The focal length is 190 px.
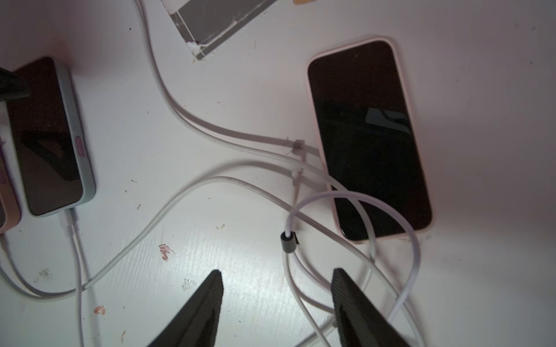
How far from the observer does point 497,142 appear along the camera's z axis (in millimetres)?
157

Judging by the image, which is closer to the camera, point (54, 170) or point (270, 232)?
point (270, 232)

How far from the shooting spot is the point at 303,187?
0.577ft

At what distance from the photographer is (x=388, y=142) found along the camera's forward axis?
0.519ft

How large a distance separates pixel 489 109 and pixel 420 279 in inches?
5.57

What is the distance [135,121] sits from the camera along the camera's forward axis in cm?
19.9

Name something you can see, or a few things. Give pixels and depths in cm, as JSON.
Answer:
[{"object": "pink phone", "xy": [369, 135], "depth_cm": 16.0}, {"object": "plug", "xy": [66, 223], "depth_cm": 19.8}]

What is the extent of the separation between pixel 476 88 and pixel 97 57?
14.21 inches

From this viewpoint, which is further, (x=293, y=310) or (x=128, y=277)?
(x=128, y=277)

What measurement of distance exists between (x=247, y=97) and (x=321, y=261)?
155 mm

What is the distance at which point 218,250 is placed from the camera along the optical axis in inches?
7.24

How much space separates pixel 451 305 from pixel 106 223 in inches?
12.72

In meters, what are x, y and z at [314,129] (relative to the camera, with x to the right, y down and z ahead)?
(0.036, -0.034, 0.177)

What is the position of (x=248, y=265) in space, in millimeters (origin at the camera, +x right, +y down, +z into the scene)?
(-24, 82, 180)

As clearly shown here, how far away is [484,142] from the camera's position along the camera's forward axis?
0.158m

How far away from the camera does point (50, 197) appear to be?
0.199 m

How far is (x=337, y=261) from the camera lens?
0.170m
